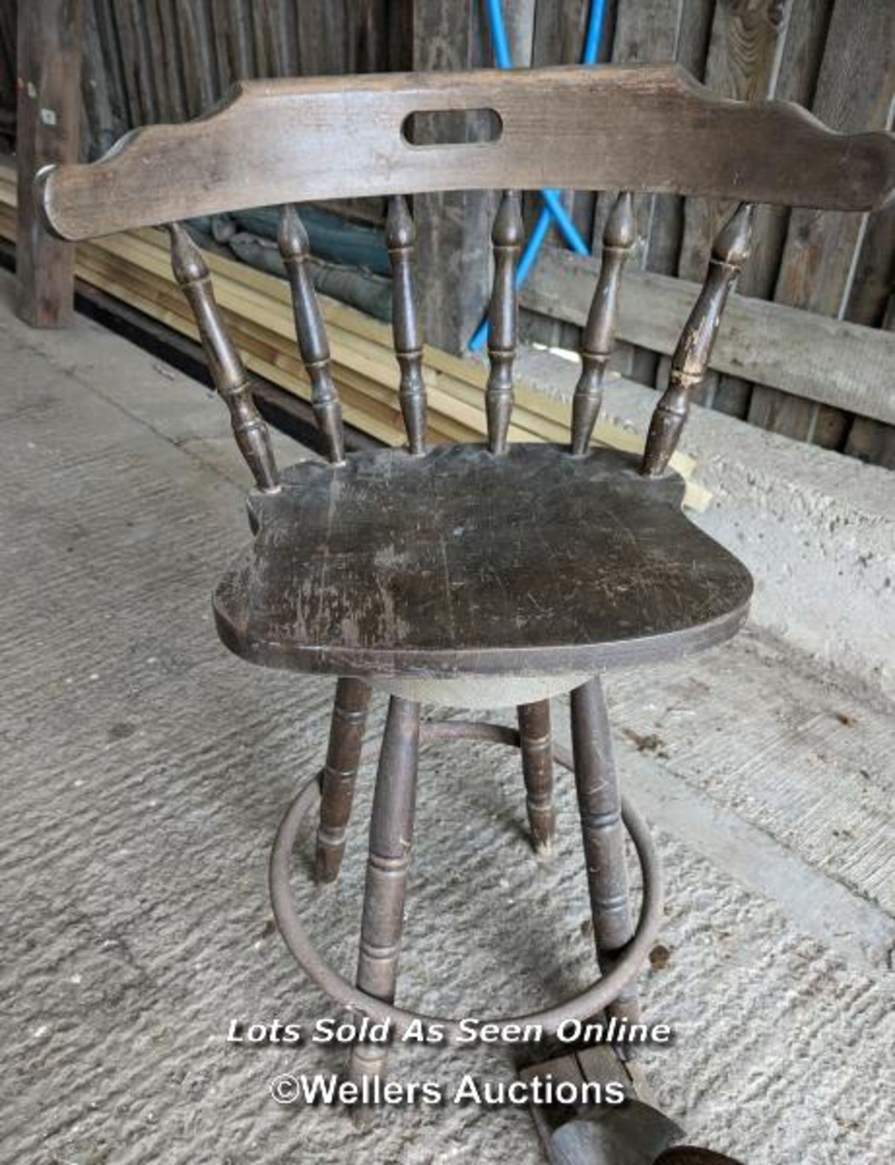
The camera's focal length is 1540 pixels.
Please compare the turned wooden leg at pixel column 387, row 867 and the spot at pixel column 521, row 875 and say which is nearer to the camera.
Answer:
turned wooden leg at pixel column 387, row 867
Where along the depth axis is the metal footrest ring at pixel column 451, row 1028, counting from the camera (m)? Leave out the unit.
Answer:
1.5
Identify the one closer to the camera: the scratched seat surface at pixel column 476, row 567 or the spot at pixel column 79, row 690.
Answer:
scratched seat surface at pixel column 476, row 567
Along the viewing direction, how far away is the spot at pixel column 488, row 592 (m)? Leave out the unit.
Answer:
1.4
